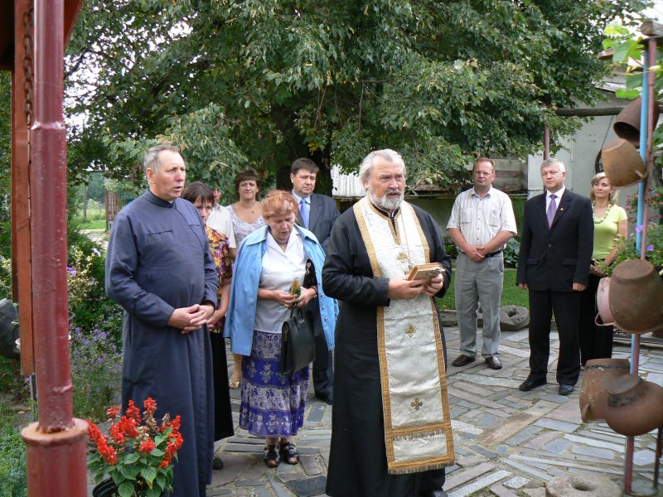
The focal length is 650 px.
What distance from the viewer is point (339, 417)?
3.78 metres

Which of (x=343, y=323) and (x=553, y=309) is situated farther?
(x=553, y=309)

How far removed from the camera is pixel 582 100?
40.4 ft

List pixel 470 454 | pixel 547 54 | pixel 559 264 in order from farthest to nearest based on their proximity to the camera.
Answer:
pixel 547 54, pixel 559 264, pixel 470 454

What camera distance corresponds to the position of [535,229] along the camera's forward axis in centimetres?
625

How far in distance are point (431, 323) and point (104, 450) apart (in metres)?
1.92

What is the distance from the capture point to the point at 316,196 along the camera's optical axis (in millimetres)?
6410

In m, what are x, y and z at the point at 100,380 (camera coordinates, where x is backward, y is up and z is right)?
(-5.36, -1.10, -1.92)

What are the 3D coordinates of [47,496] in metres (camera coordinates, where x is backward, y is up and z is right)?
(-1.71, -0.66, -0.75)

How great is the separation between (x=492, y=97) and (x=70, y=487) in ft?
24.1

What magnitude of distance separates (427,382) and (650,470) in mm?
1762

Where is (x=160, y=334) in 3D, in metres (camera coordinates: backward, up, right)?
(-3.53, -0.47, -0.94)

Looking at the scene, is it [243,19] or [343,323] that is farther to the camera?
[243,19]

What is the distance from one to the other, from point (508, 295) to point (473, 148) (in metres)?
3.42

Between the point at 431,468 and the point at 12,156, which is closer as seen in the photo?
the point at 12,156

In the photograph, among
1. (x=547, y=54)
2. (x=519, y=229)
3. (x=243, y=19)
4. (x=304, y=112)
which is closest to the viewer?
(x=243, y=19)

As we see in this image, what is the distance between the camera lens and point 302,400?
4527 millimetres

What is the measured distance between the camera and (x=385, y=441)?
12.0 feet

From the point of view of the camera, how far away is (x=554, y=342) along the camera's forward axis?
8133 mm

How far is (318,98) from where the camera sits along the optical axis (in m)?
8.63

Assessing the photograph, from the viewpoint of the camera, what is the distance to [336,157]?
8430 mm

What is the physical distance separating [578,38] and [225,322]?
9.66 meters

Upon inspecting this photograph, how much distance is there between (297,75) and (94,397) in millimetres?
3785
